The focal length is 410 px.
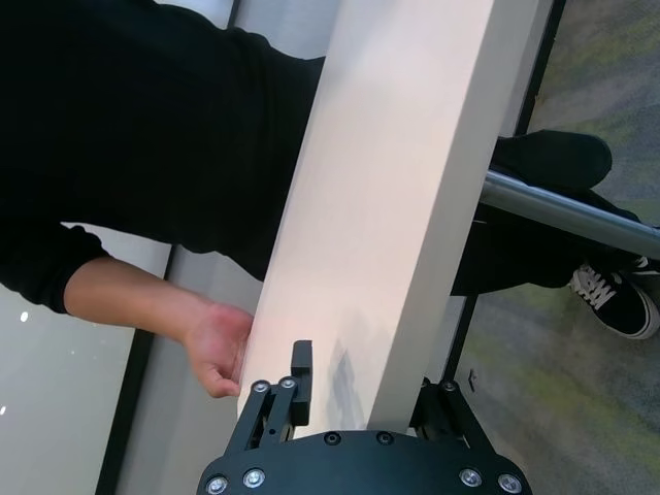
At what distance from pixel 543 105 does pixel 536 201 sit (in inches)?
45.56

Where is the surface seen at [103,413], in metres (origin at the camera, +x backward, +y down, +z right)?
(-1.167, 0.469, -0.645)

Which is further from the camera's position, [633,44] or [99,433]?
[99,433]

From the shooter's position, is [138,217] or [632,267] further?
[632,267]

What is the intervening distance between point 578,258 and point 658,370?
0.258 metres

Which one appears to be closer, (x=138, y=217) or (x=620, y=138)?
(x=138, y=217)

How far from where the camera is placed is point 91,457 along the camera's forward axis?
1.173 m

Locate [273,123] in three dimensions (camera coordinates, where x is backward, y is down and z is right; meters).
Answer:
(-0.604, -0.192, -0.077)

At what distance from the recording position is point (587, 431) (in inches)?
35.06

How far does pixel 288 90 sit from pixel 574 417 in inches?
37.21

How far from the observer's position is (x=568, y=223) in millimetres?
358

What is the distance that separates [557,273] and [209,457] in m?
1.127

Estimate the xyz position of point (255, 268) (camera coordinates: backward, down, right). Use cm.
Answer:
(-72.8, 3.0, -12.6)

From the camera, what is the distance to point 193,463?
126.1cm

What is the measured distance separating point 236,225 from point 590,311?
0.853 m

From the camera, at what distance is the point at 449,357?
1.423m

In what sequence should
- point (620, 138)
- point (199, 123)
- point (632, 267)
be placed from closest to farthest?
point (199, 123), point (632, 267), point (620, 138)

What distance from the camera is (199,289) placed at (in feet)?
3.924

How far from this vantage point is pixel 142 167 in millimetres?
554

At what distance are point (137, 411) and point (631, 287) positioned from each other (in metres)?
1.318

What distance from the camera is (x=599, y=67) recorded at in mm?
1111

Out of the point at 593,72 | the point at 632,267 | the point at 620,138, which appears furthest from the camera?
the point at 593,72

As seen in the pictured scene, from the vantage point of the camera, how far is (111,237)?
110.6 centimetres
